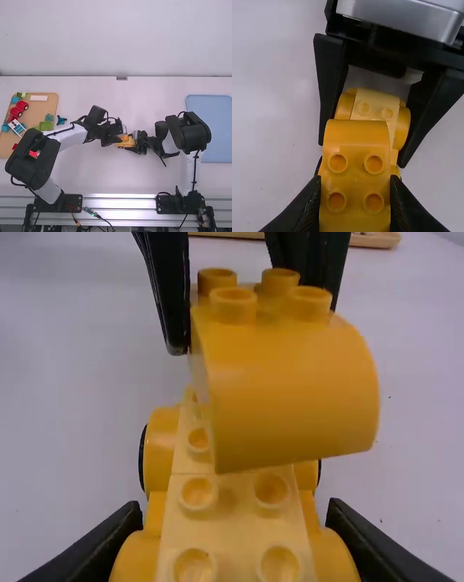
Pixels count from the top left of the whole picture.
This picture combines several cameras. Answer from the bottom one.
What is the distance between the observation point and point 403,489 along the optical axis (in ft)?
0.40

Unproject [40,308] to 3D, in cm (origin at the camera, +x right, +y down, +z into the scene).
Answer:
(-14.1, -7.2, 21.1)

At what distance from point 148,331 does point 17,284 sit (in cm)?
13.5

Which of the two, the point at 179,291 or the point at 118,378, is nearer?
the point at 179,291

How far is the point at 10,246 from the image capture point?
0.30m

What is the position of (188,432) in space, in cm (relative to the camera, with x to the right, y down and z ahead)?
(-1.2, 0.7, 8.2)

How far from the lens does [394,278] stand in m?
0.32

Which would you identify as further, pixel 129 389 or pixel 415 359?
pixel 415 359

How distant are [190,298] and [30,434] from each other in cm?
10.9

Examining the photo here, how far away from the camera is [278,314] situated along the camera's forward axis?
2.41 inches

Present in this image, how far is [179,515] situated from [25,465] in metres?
0.09

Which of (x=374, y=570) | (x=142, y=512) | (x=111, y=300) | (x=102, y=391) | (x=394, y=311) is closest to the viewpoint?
(x=374, y=570)

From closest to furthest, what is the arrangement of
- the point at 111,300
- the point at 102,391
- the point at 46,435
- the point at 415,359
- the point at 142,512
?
the point at 142,512 → the point at 46,435 → the point at 102,391 → the point at 415,359 → the point at 111,300

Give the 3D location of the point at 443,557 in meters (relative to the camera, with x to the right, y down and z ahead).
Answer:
(0.077, 0.055, 0.103)

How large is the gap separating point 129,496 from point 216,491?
59 mm

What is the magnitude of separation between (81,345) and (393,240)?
17.11 inches

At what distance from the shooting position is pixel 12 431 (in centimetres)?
12.9

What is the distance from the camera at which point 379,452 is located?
13.7 cm

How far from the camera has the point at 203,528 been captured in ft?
0.21

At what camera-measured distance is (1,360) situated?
16.5cm

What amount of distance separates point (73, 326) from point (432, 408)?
9.16 inches

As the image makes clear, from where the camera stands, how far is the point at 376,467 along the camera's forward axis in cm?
13.0

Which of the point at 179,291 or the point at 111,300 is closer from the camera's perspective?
the point at 179,291
